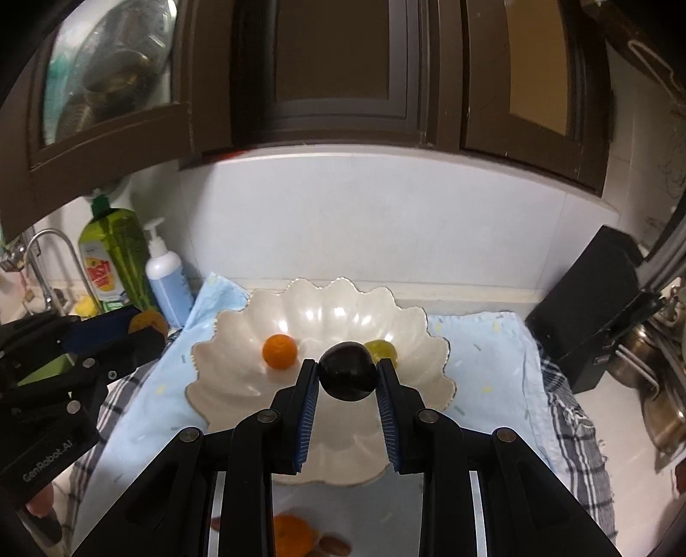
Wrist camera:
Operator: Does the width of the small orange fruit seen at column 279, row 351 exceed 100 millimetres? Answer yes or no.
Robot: No.
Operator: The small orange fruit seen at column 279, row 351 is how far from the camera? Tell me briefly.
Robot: Approximately 308 millimetres.
